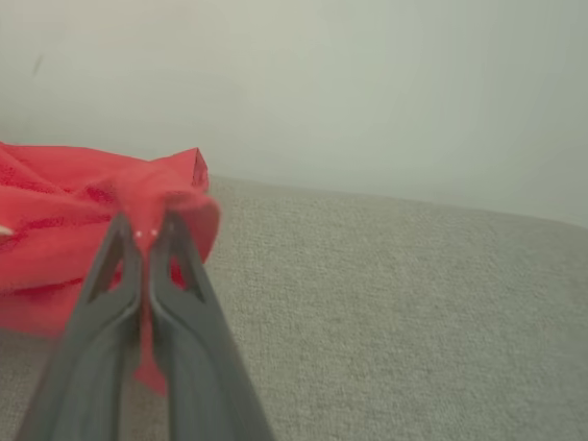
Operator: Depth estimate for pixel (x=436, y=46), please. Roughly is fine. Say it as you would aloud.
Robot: Forty-six centimetres
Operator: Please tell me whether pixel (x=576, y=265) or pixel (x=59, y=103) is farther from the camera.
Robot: Pixel (x=59, y=103)
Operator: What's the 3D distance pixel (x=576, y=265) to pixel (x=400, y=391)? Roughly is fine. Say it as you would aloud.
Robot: Nineteen centimetres
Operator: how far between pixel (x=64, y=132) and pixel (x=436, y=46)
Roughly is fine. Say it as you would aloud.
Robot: Thirty-five centimetres
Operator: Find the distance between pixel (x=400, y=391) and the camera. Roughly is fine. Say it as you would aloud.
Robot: Twenty-four centimetres
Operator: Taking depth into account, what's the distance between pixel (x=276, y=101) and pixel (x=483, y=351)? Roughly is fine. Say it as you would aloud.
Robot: Twenty-nine centimetres
